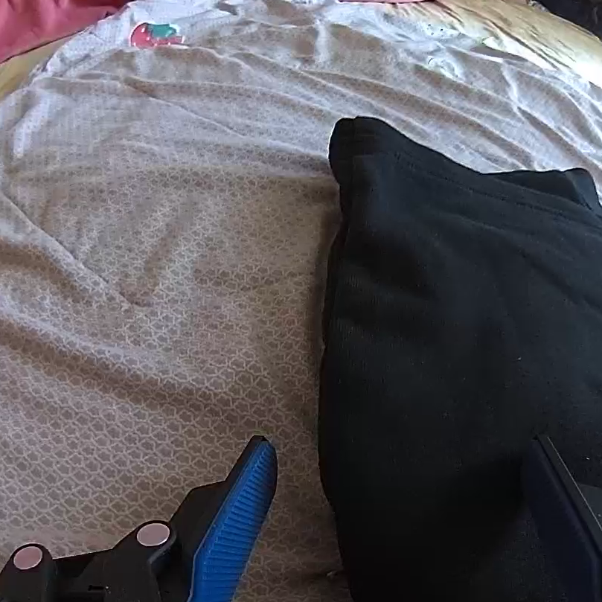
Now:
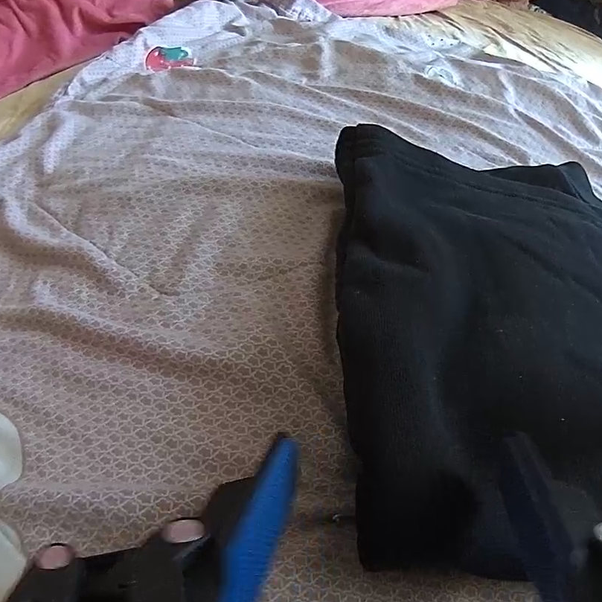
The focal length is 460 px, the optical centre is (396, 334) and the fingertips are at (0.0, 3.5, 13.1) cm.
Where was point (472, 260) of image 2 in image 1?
[480, 276]
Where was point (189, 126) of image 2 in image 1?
[172, 110]
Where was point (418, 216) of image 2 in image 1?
[421, 225]
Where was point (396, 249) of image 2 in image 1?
[396, 262]
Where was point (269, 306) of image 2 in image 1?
[253, 323]
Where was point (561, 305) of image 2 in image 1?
[575, 328]
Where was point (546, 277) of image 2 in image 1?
[558, 297]
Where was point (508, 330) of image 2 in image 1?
[525, 356]
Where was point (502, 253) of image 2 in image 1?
[512, 268]
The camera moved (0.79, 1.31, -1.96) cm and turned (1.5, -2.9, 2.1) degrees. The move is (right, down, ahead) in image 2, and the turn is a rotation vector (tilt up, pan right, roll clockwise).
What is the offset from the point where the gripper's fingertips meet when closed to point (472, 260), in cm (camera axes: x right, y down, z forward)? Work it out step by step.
In image 1: (480, 276)
Lens distortion: small
With the camera's turn undone = (480, 276) rotated by (-1.5, 2.9, -2.1) degrees = (502, 284)
Disparity in x = 502 − 472 = 30 px
Pixels from centre = 502 − 396 = 106 px
Depth = (focal length × move right − pixels from centre × move ahead) ÷ disparity = (460 × 0.79 − 106 × (-1.96)) ÷ 30 = (363.4 − (-207.76)) ÷ 30 = 571.16 ÷ 30 = 19.0 cm
Right of the camera = (x − centre x) × depth ÷ focal length = (472 − 396) × 19.0 ÷ 460 = 3.1 cm
Down from the camera = (y − centre y) × depth ÷ focal length = (260 − 334) × 19.0 ÷ 460 = -3.1 cm
Offset = (right, down, depth) − fingertips = (3.1, -3.1, 19.0) − (0.0, 3.5, 13.1) = (3.1, -6.6, 5.9) cm
Between the fingers? no
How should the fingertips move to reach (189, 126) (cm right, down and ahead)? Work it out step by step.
In image 1: (172, 110)
Lens distortion: too large to triangulate
Estimated depth ≈ 26.2 cm
Right of the camera ≈ -13.8 cm
Down from the camera ≈ -13.8 cm
Offset = (right, down, depth) − fingertips = (-13.8, -13.8, 26.2) − (0.0, 3.5, 13.1) = (-13.8, -17.3, 13.1) cm
Between the fingers? no
